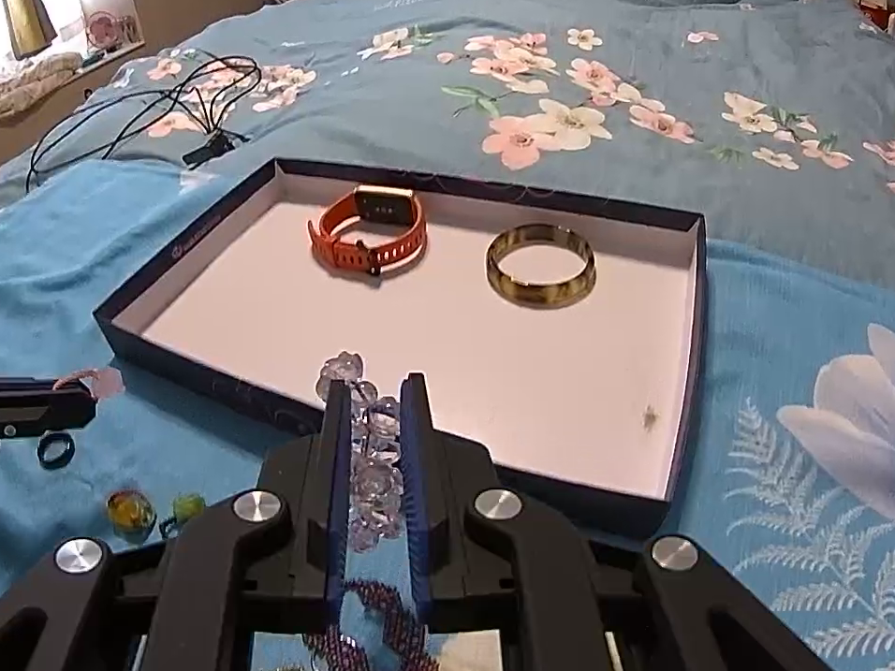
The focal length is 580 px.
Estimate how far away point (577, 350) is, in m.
0.263
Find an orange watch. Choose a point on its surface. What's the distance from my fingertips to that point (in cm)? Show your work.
Where the fingertips would meet: at (376, 414), depth ≈ 12.9 cm
Orange watch: at (370, 205), depth ≈ 36.9 cm
Ahead = object depth − fingertip depth = 36.9 − 12.9 = 24.0 cm
Right of the fingertips ≈ -0.2 cm
Down from the fingertips ≈ -6.9 cm
Straight-line distance = √(ahead² + right² + down²) = √(24.0² + (-0.2)² + (-6.9)²) = 25.0 cm
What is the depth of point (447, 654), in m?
0.160
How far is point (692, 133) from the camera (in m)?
0.592
